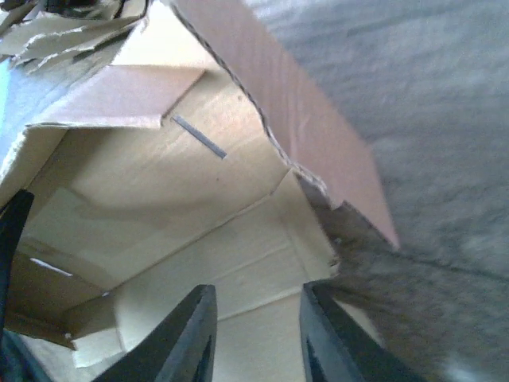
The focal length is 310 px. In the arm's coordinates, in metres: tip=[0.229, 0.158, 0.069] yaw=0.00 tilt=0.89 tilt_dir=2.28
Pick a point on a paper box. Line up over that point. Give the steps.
Paper box: pixel (157, 177)
Going straight down, the gripper lands at: (339, 286)
Error right in the picture ≈ -0.073 m
Error up in the picture ≈ 0.052 m
Picture right, in the arm's axes = (cos(yaw), sin(yaw)) = (cos(0.00), sin(0.00)) = (1.000, 0.000)
Picture up, in the arm's axes = (-sin(yaw), cos(yaw)) = (0.000, 1.000)
Move = error right × picture right + error up × picture up = -0.073 × (1.000, 0.000) + 0.052 × (0.000, 1.000) = (-0.073, 0.052) m
Target = tip + move = (0.229, 0.158) + (-0.073, 0.052) = (0.156, 0.210) m
Distance to move = √((-0.073)² + 0.052²) = 0.090 m
Already lined up (within 0.02 m)? 0.090 ≥ 0.02, so no
